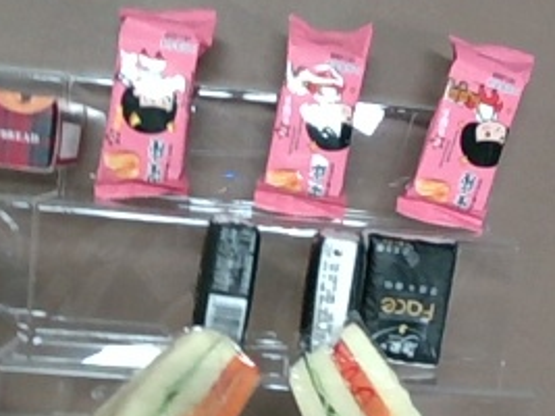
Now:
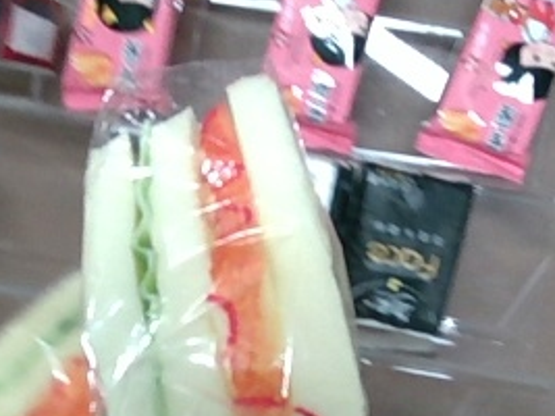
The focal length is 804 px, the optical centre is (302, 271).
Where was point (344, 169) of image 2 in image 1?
[359, 243]
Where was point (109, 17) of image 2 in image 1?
[134, 121]
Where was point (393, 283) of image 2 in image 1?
[402, 328]
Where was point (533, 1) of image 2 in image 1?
[481, 89]
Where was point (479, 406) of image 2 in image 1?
[454, 412]
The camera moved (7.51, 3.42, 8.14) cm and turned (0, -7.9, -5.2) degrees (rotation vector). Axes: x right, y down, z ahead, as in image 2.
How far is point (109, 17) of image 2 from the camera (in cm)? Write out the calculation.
In image 1: (134, 121)
Lens distortion: small
Corrected for the turn = (134, 121) rotated by (0, 7.9, 5.2) degrees = (261, 114)
Shift in x = 261 - 109 = 152 px
Pixels from centre = 261 - 302 = -41 px
Depth = (focal length * move right - pixels from centre * move ahead) / shift = (804 * 7.51 - (-41) * 8.14) / 152 = (6038.04 - (-333.74)) / 152 = 6371.78 / 152 = 41.9 cm
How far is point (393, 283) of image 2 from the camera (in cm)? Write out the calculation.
In image 1: (402, 328)
Lens distortion: small
Corrected for the turn = (402, 328) rotated by (0, 7.9, 5.2) degrees = (511, 344)
Shift in x = 511 - 393 = 118 px
Pixels from centre = 511 - 302 = 209 px
Depth = (focal length * move right - pixels from centre * move ahead) / shift = (804 * 7.51 - 209 * 8.14) / 118 = (6038.04 - 1701.26) / 118 = 4336.78 / 118 = 36.8 cm
